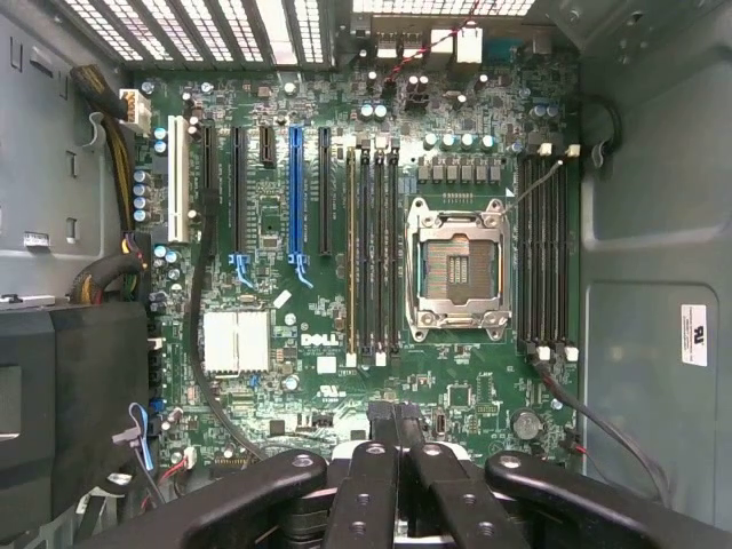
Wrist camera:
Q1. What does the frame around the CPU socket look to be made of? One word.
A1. Metal

Q2. Guess how far the point at 166,464 is from the lens. Answer in centimetres. Return JSON.
A2. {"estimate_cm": 32.5}

Q3. From the viewpoint of this shot, is the empty CPU socket at pixel 458,269 under 20 centimeters away? Return JSON.
A3. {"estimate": false}

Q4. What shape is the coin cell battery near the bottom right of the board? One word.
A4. Round

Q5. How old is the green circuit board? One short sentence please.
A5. I can't tell its age from the photo.

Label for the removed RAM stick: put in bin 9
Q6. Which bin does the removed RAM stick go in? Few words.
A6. Bin 9

Q7. In this photo, does the point at 516,371 lie less than 50 centimeters from the point the shot was taken from? Return JSON.
A7. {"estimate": true}

